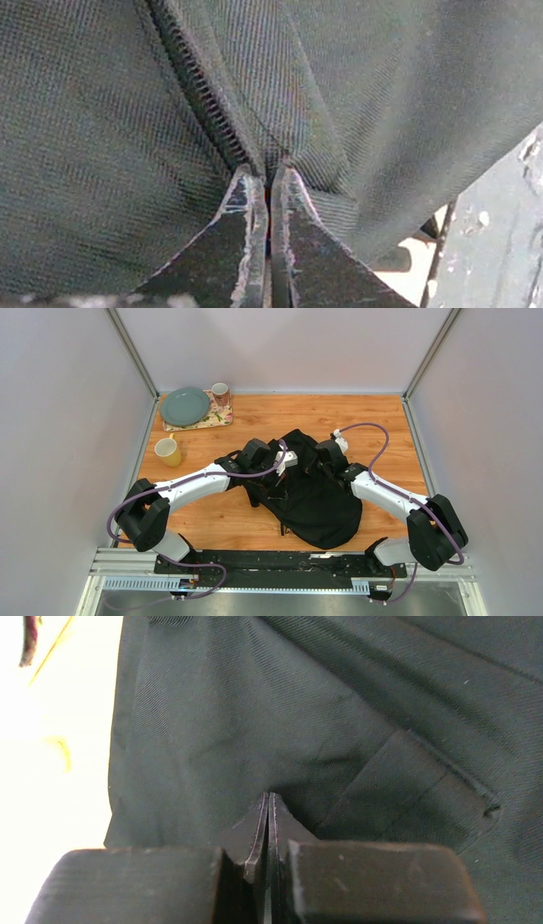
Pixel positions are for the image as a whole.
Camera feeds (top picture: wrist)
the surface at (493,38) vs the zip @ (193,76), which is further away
The surface at (493,38) sits farther back.
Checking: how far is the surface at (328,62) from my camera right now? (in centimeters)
20 centimeters from the camera.
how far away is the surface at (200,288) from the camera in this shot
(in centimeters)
Around 8 centimeters.
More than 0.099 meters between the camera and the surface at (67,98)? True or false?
true
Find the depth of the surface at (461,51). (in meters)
Estimated at 0.23 meters.
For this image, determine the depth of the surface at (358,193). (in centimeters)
The camera is 20 centimeters from the surface at (358,193).
